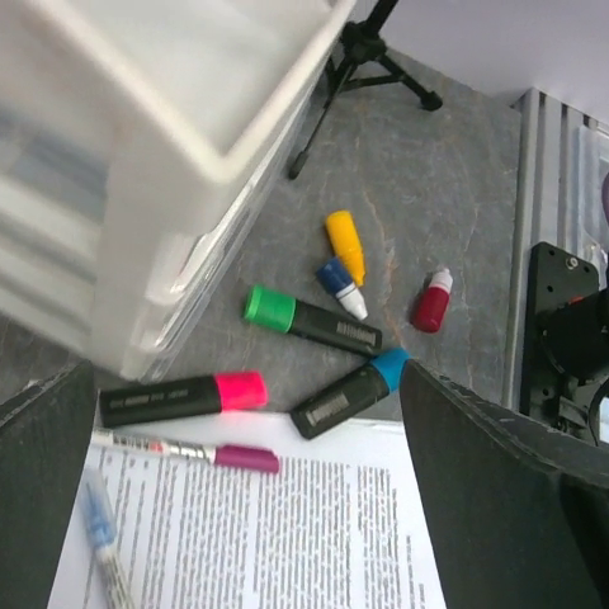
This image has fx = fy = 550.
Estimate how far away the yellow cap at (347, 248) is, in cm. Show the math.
Actual size ≈ 6.3 cm
Endpoints: (335, 212), (360, 286)
Apparent size = √((360 − 335)² + (286 − 212)²) = 78 px
Distance = focal length × actual size / apparent size = 550 × 6.3 / 78 = 44.4 cm
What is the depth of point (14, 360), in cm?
33.7
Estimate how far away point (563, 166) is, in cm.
57.0
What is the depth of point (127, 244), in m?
0.203
